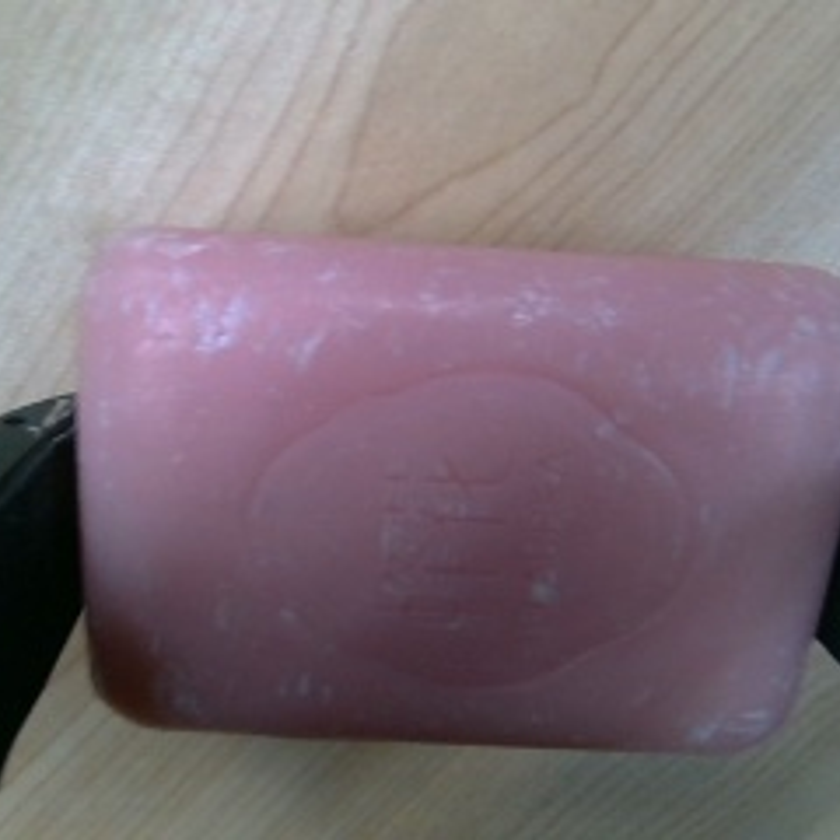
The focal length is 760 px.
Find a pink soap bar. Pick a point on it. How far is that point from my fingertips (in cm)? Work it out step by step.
Where the fingertips would meet: at (415, 470), depth ≈ 11.4 cm
Pink soap bar: at (470, 467), depth ≈ 6.9 cm
Ahead = object depth − fingertip depth = 6.9 − 11.4 = -4.5 cm
Right of the fingertips ≈ 0.1 cm
Down from the fingertips ≈ -0.3 cm
Distance = √(ahead² + right² + down²) = √((-4.5)² + 0.1² + (-0.3)²) = 4.5 cm
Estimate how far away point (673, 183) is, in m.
0.092
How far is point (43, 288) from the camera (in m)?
0.095
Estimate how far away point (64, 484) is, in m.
0.080
